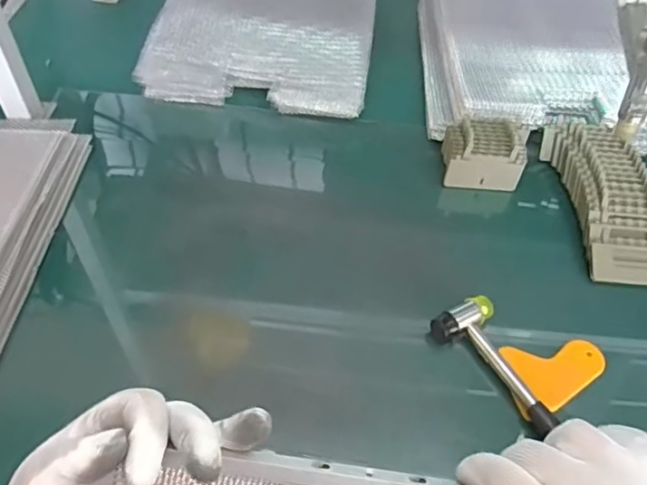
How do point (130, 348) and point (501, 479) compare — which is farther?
point (130, 348)

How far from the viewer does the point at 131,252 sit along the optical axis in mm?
1033

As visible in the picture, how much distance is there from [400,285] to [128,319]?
0.544 metres

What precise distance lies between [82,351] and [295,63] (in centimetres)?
64.7

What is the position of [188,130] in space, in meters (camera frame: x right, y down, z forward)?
(-0.254, -0.210, 1.048)

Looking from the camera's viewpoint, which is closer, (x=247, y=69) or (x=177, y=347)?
(x=247, y=69)

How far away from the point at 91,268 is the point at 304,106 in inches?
21.17

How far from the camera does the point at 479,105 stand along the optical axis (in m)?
0.666

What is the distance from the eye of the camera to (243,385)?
112.1 cm

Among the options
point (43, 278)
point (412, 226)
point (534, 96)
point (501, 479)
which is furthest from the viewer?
point (412, 226)

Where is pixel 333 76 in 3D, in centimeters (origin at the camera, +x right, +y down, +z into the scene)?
(1.3, -21.0, 70.4)

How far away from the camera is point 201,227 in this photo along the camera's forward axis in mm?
1085

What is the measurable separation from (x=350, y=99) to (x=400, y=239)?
20.54 inches

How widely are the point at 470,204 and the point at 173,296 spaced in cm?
63.0

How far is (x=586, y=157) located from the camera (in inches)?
25.30

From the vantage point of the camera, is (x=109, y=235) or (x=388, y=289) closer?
(x=109, y=235)

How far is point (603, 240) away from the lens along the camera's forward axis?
1.957ft

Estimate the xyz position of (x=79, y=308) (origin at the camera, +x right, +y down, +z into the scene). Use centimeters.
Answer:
(-43.4, 11.7, 99.2)

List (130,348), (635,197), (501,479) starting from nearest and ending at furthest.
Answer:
(501,479) → (635,197) → (130,348)

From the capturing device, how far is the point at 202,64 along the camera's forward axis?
0.695 meters

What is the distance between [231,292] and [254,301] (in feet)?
0.164

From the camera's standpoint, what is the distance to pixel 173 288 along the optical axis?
107.4 centimetres

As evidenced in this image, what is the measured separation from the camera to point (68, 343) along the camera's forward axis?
0.983 m
